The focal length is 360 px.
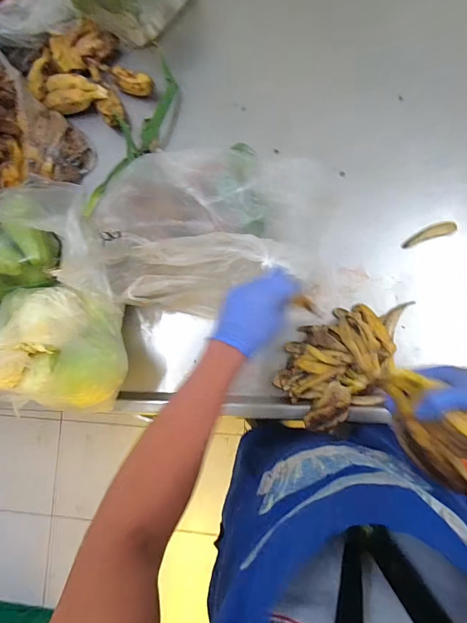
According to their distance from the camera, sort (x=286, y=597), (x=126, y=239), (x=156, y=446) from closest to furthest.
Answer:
(x=286, y=597) → (x=156, y=446) → (x=126, y=239)

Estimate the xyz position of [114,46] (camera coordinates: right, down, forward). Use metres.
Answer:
(-0.247, -0.550, 0.748)

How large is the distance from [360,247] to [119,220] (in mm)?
444

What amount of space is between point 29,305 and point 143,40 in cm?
57.8

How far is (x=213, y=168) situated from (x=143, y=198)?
0.129m

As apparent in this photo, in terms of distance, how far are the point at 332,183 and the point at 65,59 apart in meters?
0.606

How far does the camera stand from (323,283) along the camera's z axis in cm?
68.1

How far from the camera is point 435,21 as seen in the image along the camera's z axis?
28.61 inches

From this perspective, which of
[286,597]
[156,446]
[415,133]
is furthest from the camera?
[415,133]

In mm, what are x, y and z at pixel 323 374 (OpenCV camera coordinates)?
(158, 112, 635)

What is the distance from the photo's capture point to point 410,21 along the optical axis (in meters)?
0.749

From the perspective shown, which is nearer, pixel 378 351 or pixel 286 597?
pixel 286 597

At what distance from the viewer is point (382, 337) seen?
638mm

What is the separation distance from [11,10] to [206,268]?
2.119ft

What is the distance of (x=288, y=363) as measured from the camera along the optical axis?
0.660 m

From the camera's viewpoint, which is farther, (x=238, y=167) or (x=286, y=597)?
(x=238, y=167)

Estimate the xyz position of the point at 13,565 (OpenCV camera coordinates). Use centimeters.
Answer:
(-90.9, 104.8, 148.6)

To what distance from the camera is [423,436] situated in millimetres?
420

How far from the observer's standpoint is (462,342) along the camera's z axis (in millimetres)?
675

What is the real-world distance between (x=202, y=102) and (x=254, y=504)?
73.0 cm

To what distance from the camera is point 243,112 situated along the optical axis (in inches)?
28.78

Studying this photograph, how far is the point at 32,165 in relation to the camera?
2.183 ft

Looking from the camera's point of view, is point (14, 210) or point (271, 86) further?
point (271, 86)
